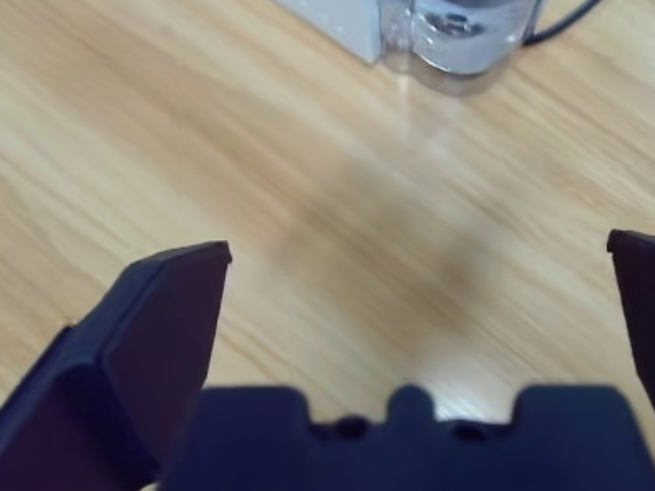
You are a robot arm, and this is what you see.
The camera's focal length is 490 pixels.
Which is the more faraway one, the spot at pixel x=216, y=63 or the spot at pixel x=365, y=327?
The spot at pixel x=216, y=63.
Which is the more faraway one, the spot at pixel x=604, y=314 or the spot at pixel x=332, y=48?
The spot at pixel x=332, y=48.
Which is the more faraway one, the spot at pixel x=70, y=443 or the spot at pixel x=60, y=294?
The spot at pixel x=60, y=294.
distance from camera to the spot at pixel x=393, y=186? A rough figure will do.
29 centimetres from the camera.
